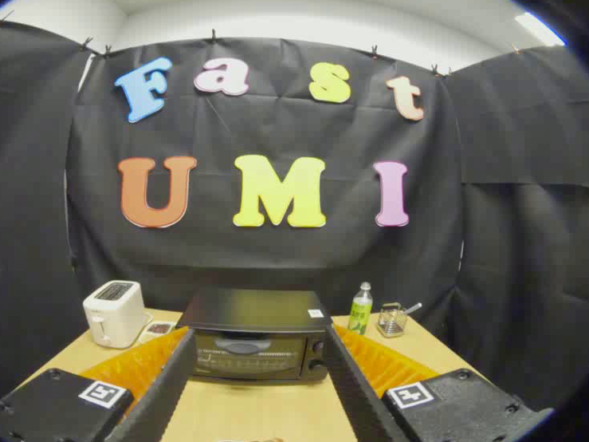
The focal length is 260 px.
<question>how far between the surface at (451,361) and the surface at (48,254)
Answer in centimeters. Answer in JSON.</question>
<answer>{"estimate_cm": 136.3}</answer>
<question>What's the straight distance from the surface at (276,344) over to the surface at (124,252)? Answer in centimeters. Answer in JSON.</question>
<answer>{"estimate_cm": 70.1}</answer>
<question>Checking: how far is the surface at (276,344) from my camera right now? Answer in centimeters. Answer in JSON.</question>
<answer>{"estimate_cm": 43.8}</answer>
